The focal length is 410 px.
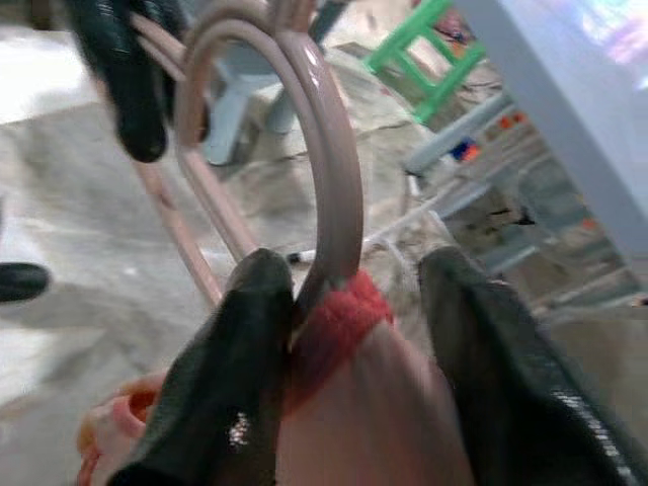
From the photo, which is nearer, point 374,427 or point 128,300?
point 374,427

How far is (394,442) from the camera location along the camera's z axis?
72mm

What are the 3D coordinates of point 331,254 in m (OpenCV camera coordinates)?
(0.002, 0.003, 0.083)

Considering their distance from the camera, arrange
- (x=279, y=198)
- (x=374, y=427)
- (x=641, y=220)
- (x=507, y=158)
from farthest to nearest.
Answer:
(x=279, y=198), (x=507, y=158), (x=641, y=220), (x=374, y=427)

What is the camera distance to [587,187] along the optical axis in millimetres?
429

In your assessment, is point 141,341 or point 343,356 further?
point 141,341

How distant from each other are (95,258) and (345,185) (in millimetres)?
878

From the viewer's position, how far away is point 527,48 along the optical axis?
1.371 feet

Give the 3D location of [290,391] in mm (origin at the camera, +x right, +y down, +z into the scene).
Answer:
(-6, 30, 81)

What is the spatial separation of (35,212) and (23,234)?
0.172ft

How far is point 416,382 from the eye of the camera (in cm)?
7.3

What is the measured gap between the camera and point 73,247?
81.2cm

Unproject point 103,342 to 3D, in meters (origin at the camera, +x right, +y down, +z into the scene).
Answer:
(-0.410, 0.195, 0.775)

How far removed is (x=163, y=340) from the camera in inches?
32.30

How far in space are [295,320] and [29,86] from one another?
108.0cm

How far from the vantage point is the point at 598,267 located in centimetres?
83.4

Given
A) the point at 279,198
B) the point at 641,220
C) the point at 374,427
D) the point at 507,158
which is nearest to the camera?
the point at 374,427

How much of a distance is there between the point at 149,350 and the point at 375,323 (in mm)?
828

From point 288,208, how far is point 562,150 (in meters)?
0.734

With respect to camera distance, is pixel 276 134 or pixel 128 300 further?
pixel 276 134

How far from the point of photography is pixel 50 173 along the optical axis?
84.9 centimetres

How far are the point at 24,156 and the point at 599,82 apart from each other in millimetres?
998

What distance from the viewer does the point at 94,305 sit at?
0.792m
